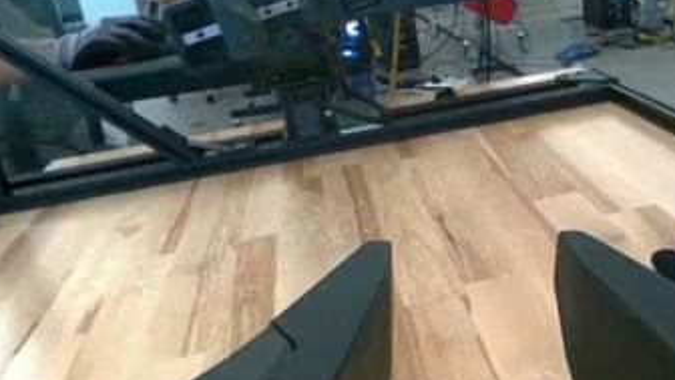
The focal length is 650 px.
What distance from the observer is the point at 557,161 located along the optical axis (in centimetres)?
62.3

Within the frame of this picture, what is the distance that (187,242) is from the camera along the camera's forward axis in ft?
1.989

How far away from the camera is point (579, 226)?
495 millimetres

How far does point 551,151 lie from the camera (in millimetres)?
647

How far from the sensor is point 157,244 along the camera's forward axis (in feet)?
2.014

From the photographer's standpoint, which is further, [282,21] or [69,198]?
[69,198]

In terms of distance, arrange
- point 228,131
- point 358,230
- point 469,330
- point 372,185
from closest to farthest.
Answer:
point 469,330 → point 358,230 → point 372,185 → point 228,131

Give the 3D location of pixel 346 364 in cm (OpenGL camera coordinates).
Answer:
(0.1, -1.8, -6.8)

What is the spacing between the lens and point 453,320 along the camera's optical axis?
418mm

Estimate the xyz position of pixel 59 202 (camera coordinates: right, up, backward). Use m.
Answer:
(-0.307, -0.012, -0.768)

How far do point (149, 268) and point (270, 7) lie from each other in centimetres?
24.5

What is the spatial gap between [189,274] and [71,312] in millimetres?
89

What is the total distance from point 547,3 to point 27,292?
15.057 ft

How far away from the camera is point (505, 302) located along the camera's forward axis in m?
0.422

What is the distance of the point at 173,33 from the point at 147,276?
0.204 metres

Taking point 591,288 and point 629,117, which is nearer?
point 591,288

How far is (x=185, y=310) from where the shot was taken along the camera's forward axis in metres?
0.496

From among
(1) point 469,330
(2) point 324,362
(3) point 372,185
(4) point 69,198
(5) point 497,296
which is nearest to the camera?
(2) point 324,362

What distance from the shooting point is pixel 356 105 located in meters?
0.806

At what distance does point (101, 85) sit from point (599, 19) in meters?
4.185

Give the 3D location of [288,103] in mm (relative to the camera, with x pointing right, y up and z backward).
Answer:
(-55, 100, -761)

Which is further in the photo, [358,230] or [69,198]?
[69,198]

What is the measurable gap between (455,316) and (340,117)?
422mm
